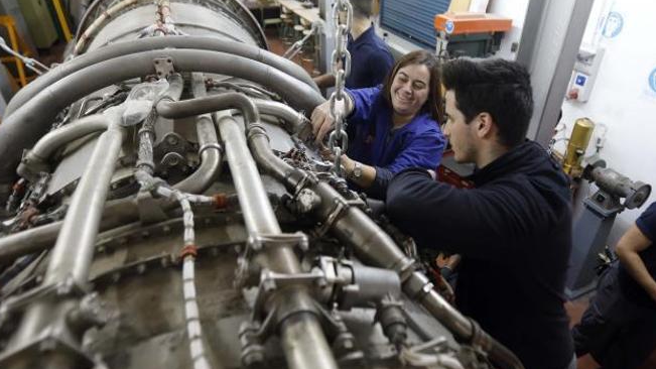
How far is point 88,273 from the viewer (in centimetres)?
64

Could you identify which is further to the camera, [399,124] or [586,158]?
[586,158]

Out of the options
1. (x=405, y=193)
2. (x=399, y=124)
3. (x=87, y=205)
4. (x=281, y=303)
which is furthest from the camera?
(x=399, y=124)

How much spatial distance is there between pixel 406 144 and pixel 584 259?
6.14 ft

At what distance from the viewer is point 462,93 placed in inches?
44.4

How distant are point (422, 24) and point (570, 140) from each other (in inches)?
84.2

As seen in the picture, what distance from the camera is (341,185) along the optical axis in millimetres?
1006

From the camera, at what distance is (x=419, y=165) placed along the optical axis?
1631 millimetres

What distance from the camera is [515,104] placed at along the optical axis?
3.49 ft

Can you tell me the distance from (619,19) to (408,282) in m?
2.99

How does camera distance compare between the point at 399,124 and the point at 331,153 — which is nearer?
the point at 331,153

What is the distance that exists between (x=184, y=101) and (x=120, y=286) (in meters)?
0.50

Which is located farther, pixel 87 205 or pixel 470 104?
pixel 470 104

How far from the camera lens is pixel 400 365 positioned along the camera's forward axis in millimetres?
676

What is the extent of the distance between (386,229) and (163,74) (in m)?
0.83

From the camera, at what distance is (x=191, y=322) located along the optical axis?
575 mm

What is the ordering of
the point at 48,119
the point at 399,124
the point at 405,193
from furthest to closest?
the point at 399,124, the point at 48,119, the point at 405,193

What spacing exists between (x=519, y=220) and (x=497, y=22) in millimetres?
3096

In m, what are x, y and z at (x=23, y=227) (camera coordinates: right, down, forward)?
(-0.67, 0.09, 0.99)

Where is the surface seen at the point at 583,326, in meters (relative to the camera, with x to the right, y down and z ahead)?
(1.49, 0.83, 2.25)

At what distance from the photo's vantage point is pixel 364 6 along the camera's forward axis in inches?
104

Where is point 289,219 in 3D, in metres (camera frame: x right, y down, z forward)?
(-0.08, 0.08, 0.95)

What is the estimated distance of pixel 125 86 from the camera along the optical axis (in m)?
1.42
